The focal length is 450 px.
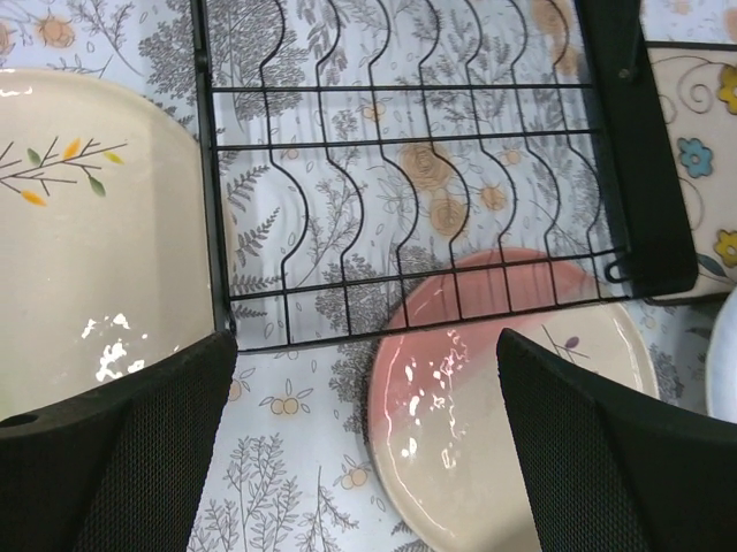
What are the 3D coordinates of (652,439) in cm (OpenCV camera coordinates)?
(4.2, 2.4, 6.7)

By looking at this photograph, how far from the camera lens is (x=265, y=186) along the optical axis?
0.29 m

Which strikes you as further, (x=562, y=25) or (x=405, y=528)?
(x=562, y=25)

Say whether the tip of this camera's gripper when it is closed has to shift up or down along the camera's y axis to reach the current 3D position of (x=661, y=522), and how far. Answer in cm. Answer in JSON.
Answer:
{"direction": "down", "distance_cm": 1.7}

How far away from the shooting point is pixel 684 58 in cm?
37.3

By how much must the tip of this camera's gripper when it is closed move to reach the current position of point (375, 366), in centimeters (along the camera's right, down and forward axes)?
(0.6, 3.4, 13.3)

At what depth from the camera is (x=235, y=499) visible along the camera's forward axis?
260mm

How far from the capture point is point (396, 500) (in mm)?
270

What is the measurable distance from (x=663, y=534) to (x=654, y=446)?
1.4cm

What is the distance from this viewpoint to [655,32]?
39.2 centimetres

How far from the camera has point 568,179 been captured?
0.35 metres

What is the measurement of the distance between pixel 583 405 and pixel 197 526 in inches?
9.62

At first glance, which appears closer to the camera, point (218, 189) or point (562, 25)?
point (218, 189)

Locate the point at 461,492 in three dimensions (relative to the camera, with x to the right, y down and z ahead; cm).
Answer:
(5.8, 13.3, 28.2)

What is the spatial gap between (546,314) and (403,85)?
0.19 meters

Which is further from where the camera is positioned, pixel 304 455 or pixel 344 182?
pixel 344 182

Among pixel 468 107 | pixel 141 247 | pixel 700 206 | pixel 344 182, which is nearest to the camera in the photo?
pixel 141 247

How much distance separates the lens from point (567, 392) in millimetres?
96

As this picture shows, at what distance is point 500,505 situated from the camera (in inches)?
11.29

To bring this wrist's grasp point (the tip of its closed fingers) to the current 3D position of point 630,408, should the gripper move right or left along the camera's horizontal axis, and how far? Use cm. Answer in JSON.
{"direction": "right", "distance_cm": 4.9}

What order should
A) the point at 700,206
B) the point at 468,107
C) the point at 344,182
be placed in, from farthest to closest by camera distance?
1. the point at 700,206
2. the point at 468,107
3. the point at 344,182

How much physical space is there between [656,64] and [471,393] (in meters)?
0.31

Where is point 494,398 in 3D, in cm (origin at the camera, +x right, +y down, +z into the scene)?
(8.3, 7.7, 29.7)

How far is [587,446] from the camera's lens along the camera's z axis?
87mm

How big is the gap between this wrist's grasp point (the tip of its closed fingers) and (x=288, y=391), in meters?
0.14

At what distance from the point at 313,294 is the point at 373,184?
0.285 ft

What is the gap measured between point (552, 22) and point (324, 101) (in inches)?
8.24
